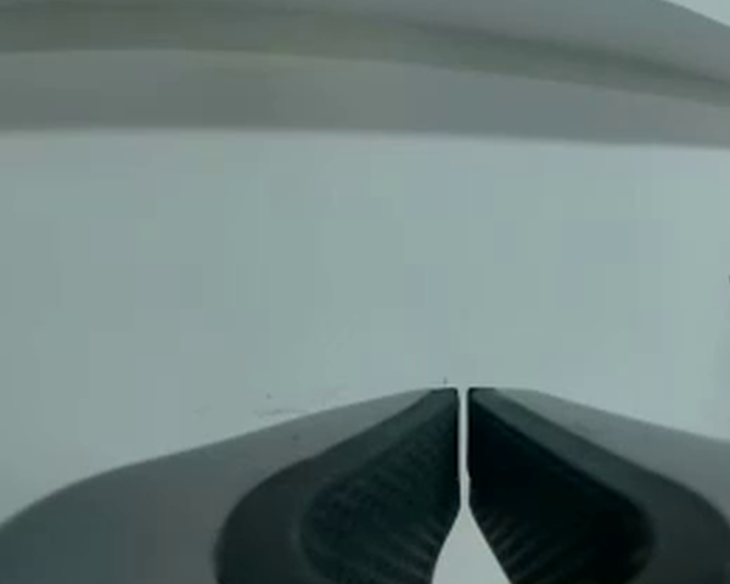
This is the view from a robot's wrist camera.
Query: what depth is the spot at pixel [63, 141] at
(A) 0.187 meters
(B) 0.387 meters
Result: B
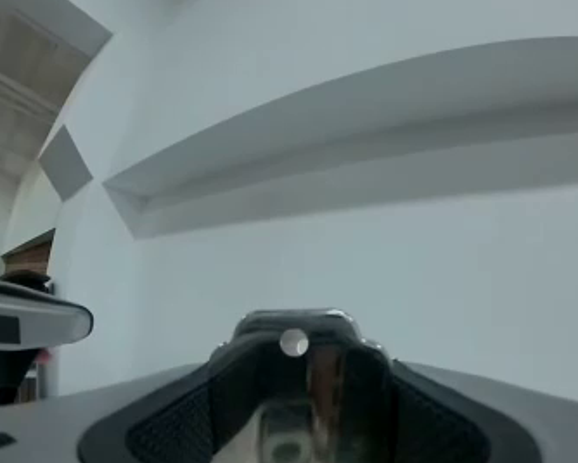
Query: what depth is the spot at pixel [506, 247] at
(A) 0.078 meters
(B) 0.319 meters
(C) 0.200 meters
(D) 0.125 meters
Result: B
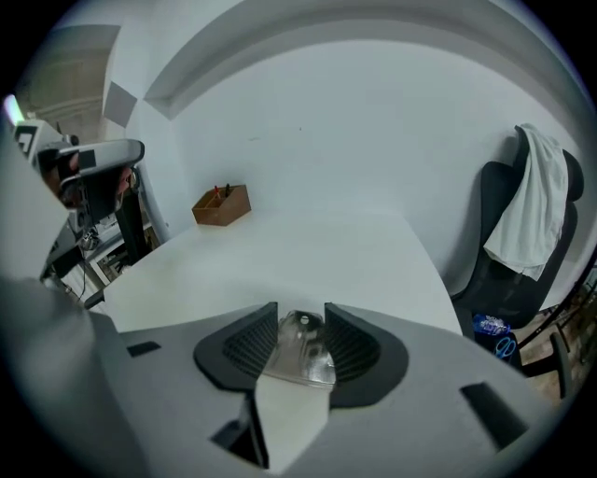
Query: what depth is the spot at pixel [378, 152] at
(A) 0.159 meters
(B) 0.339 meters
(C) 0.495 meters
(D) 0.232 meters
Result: B
